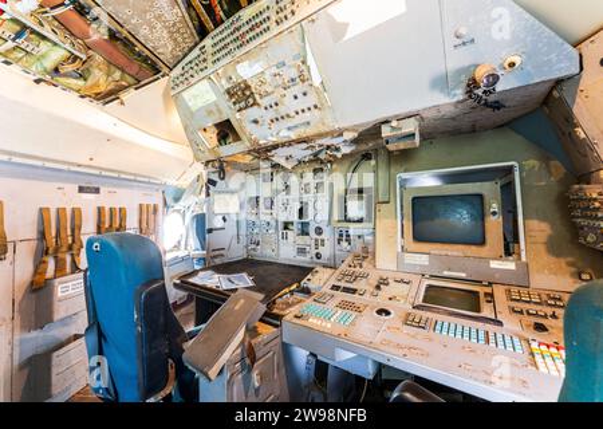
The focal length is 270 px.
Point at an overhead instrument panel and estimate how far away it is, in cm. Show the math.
Location: (276, 91)
Edges: (249, 52), (307, 136)
Size in the image = √((307 - 249)² + (136 - 52)²) = 102 px
True size ≈ 46.0 cm
Depth = focal length · true size / size in the image = 270 · 46.0 / 102 = 121.8 cm
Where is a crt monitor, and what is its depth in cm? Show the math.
Location: (453, 220)
Edges: (402, 217), (501, 223)
Size in the image = √((501 - 402)² + (223 - 217)²) = 99 px
True size ≈ 45.8 cm
Depth = focal length · true size / size in the image = 270 · 45.8 / 99 = 124.9 cm
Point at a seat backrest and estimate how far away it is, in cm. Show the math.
Location: (130, 314)
Edges: (117, 233), (145, 400)
Size in the image = √((145 - 117)² + (400 - 233)²) = 169 px
True size ≈ 59.1 cm
Depth = focal length · true size / size in the image = 270 · 59.1 / 169 = 94.4 cm
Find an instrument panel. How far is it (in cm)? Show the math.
Location: (436, 333)
Edges: (294, 309), (562, 357)
Size in the image = √((562 - 294)² + (357 - 309)²) = 272 px
True size ≈ 90.8 cm
Depth = focal length · true size / size in the image = 270 · 90.8 / 272 = 90.1 cm
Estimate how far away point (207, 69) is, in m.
1.31
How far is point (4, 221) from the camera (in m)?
1.29
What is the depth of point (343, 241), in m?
1.66
